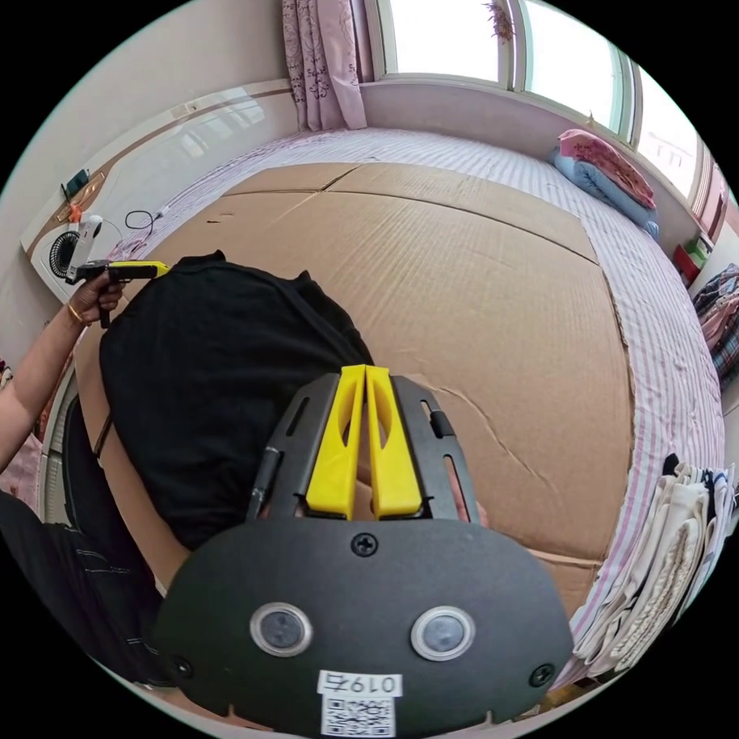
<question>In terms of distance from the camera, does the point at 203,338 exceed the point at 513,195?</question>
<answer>Nope.</answer>
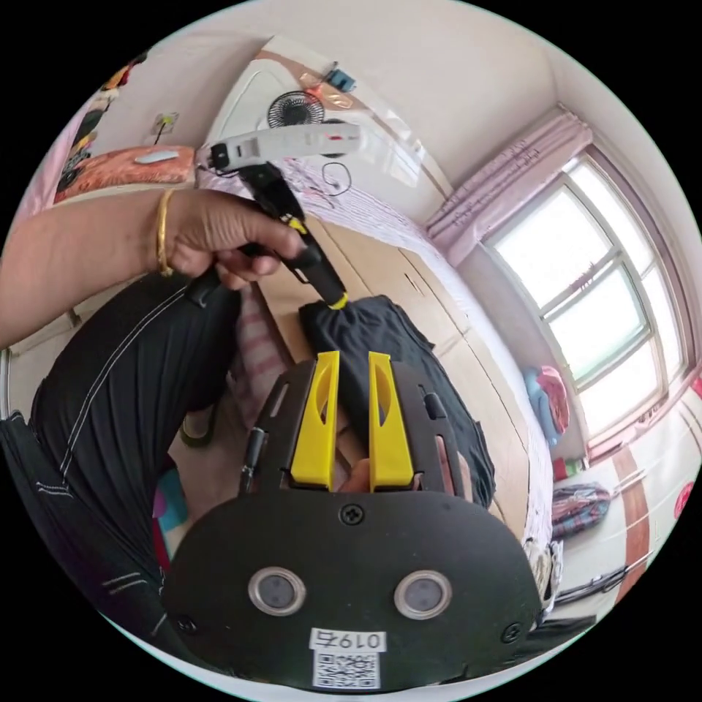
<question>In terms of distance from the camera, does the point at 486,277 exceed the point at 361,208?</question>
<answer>Yep.</answer>
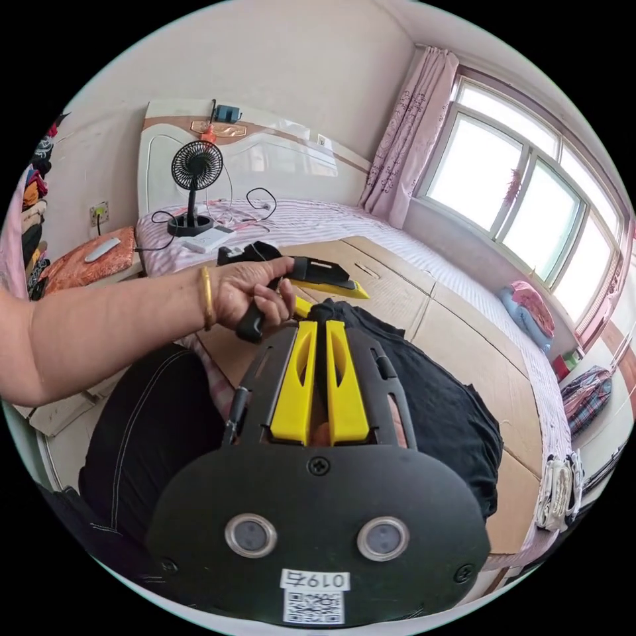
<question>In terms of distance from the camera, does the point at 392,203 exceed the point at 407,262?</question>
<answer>Yep.</answer>
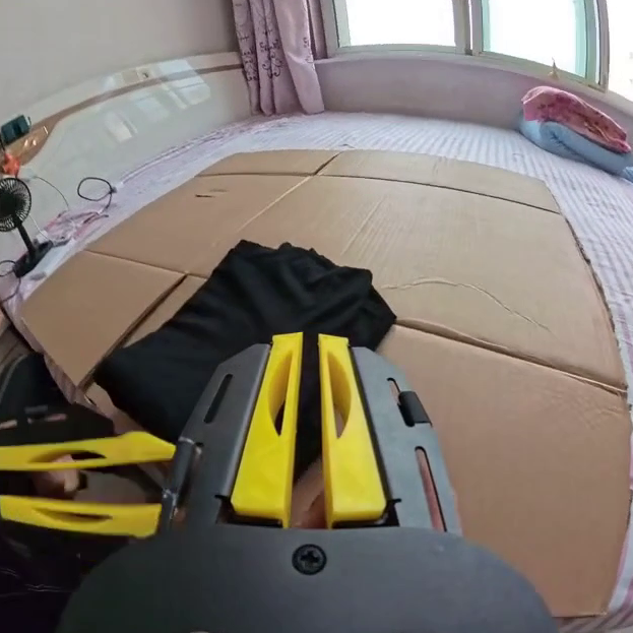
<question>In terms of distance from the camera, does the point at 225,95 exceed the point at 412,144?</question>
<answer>Yep.</answer>
